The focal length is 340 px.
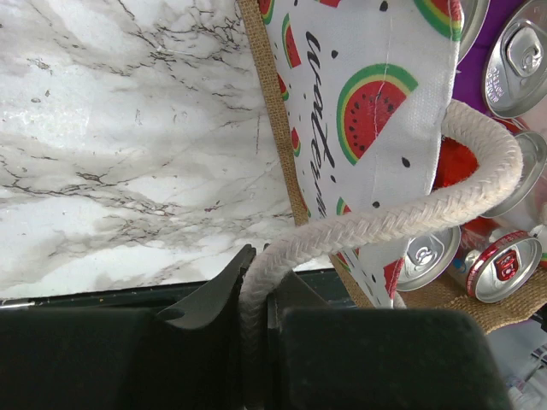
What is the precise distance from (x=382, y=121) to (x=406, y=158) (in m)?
0.017

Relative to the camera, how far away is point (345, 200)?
0.159 m

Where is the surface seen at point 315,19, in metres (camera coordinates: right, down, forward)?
(0.017, -0.081, 0.141)

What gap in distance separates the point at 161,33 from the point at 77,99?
6.4 cm

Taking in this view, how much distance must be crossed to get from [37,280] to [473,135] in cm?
28.9

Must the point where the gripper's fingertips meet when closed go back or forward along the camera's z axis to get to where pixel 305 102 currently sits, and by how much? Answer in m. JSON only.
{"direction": "forward", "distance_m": 0.038}

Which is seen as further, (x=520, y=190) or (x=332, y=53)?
(x=520, y=190)

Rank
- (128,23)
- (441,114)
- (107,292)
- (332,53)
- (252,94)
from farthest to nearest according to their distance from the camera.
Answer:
1. (107,292)
2. (252,94)
3. (128,23)
4. (332,53)
5. (441,114)

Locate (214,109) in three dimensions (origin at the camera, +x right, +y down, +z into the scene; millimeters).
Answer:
(-42, -68, 229)

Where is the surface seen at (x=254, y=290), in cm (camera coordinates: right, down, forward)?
(-0.6, 2.1, 8.8)

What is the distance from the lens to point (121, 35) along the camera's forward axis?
0.621 feet

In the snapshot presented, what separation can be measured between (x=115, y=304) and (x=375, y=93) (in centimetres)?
26.7

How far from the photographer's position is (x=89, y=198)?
229 millimetres

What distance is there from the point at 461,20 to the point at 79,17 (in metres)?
0.188

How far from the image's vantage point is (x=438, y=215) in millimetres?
75

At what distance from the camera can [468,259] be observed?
0.205 metres

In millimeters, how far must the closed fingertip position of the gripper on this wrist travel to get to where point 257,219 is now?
141

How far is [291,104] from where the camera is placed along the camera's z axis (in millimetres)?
222

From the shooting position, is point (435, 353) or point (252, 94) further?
point (252, 94)

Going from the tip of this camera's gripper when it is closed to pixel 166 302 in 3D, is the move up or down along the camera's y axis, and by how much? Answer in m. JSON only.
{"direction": "down", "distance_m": 0.064}

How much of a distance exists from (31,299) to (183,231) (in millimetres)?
124

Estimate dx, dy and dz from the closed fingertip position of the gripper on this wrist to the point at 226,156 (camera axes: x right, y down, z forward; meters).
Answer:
(-0.030, -0.058, 0.101)

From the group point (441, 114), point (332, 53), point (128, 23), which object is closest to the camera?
point (441, 114)

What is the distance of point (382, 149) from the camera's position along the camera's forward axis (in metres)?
0.123

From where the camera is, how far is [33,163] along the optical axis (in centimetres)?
20.6

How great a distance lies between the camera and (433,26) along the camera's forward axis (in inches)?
3.62
